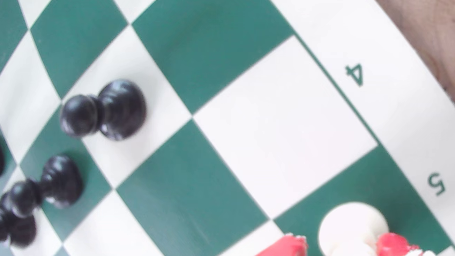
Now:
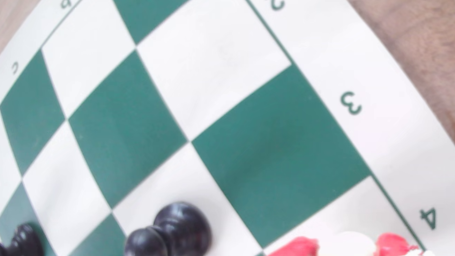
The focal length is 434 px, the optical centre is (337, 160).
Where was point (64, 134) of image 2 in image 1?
[26, 43]
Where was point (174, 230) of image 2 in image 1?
[111, 103]
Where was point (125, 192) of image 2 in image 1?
[73, 81]
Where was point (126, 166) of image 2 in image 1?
[76, 57]
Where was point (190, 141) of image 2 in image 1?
[130, 24]
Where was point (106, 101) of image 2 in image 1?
[62, 4]
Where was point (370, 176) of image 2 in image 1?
[294, 35]
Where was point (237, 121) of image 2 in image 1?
out of view
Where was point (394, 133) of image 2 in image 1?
out of view
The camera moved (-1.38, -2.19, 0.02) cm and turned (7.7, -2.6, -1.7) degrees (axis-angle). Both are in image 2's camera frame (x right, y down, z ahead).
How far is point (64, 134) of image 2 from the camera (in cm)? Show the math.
Match in image 1: (26, 43)
Lens distortion: too large to triangulate
Depth by eye: about 11.7 cm
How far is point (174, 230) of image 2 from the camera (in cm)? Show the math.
Match in image 1: (111, 103)
Lens distortion: too large to triangulate
Depth by eye: about 10.4 cm
